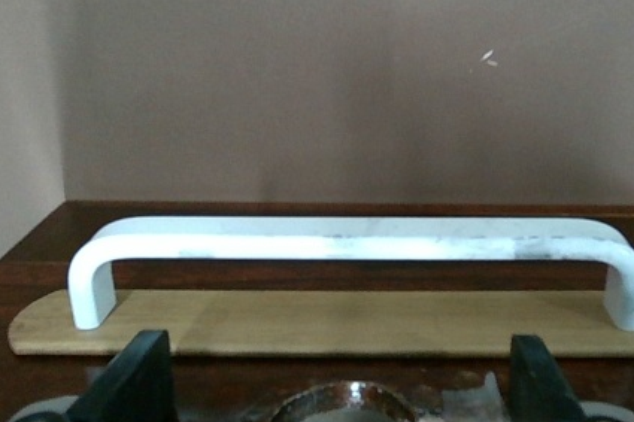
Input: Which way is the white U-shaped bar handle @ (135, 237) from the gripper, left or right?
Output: left
